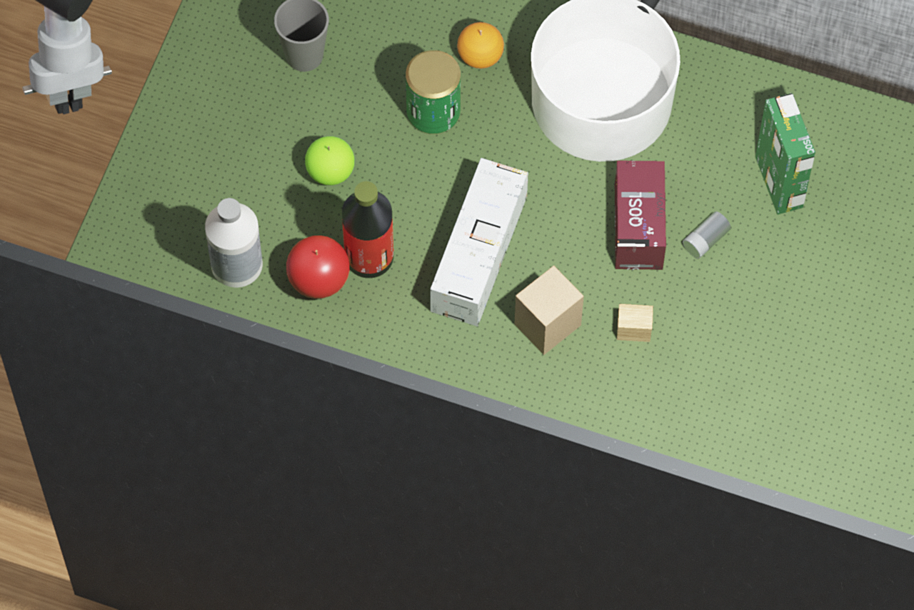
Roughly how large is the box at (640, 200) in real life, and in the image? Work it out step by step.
Real size ≈ 14.5 cm
Edges: (640, 161), (640, 268)
Size in the image = 268 - 161 = 107 px
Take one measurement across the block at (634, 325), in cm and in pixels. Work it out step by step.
Real size ≈ 4.7 cm
Edges: (633, 340), (636, 305)
Size in the image = sqrt((636 - 633)^2 + (340 - 305)^2) = 35 px
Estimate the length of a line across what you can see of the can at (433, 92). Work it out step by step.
Real size ≈ 7.2 cm
Edges: (406, 92), (460, 92)
Size in the image = 460 - 406 = 54 px
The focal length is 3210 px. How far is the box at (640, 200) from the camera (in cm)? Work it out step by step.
Depth = focal length * real size / size in the image = 3210 * 14.5 / 107 = 435.0 cm
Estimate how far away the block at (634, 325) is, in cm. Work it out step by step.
Depth = focal length * real size / size in the image = 3210 * 4.7 / 35 = 431.1 cm
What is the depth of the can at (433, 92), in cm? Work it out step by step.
Depth = focal length * real size / size in the image = 3210 * 7.2 / 54 = 428.0 cm
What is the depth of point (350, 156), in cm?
434.8
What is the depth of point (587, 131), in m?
4.323
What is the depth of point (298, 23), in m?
4.442
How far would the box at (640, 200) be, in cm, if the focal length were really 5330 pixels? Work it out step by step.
Depth = focal length * real size / size in the image = 5330 * 14.5 / 107 = 722.3 cm
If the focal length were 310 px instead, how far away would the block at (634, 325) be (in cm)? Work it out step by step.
Depth = focal length * real size / size in the image = 310 * 4.7 / 35 = 41.6 cm
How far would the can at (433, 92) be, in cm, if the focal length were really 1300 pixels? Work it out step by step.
Depth = focal length * real size / size in the image = 1300 * 7.2 / 54 = 173.3 cm
